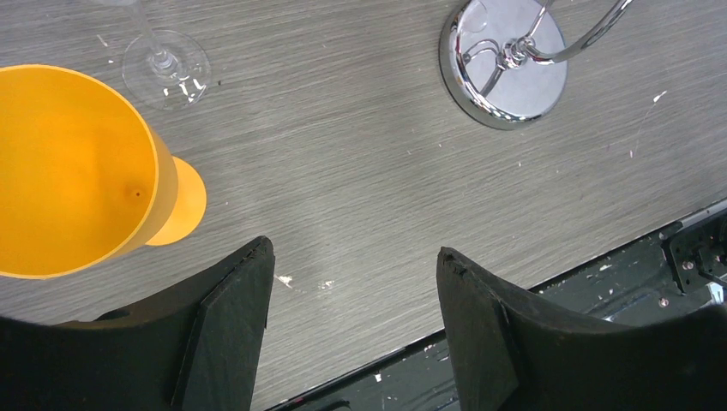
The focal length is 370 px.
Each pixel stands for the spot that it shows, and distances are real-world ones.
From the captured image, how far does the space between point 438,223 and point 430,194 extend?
0.030m

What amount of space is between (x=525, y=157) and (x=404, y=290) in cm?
19.6

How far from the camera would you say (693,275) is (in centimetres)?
44.5

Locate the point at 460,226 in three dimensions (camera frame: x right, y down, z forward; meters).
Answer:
(0.099, 0.020, 0.376)

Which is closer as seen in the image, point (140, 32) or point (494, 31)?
point (140, 32)

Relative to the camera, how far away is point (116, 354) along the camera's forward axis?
52 millimetres

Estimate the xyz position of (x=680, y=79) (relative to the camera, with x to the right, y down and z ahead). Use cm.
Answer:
(40.5, -16.3, 46.9)

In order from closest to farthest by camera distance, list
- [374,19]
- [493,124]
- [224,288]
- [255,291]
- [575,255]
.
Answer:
[224,288] < [255,291] < [374,19] < [493,124] < [575,255]

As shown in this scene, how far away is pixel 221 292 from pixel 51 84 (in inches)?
5.18

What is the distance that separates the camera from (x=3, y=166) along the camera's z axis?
0.165m

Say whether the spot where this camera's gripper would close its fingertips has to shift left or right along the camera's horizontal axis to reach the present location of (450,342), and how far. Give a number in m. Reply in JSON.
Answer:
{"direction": "right", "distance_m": 0.032}

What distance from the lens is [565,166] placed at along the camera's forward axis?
1.358 feet

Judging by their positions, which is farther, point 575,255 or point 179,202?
point 575,255

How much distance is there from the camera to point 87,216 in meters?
0.216

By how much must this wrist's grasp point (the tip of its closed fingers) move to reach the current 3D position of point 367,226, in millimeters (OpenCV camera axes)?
(7, 1, 200)

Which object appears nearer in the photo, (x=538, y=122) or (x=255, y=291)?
(x=255, y=291)

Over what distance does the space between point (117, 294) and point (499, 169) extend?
1.215ft

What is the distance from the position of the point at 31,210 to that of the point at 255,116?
0.183m

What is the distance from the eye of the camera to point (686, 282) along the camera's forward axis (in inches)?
17.39

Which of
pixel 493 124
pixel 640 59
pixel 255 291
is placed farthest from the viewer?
pixel 640 59

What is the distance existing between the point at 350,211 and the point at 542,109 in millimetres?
232

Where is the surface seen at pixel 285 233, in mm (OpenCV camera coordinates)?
(-69, 24, 329)

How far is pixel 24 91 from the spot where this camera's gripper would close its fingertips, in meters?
0.151

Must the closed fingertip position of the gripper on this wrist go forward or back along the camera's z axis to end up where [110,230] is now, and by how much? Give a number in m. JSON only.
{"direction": "forward", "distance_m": 0.070}

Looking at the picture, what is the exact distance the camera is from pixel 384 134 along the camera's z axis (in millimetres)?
359

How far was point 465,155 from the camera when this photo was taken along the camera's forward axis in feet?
1.249

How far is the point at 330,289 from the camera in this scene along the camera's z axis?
337 mm
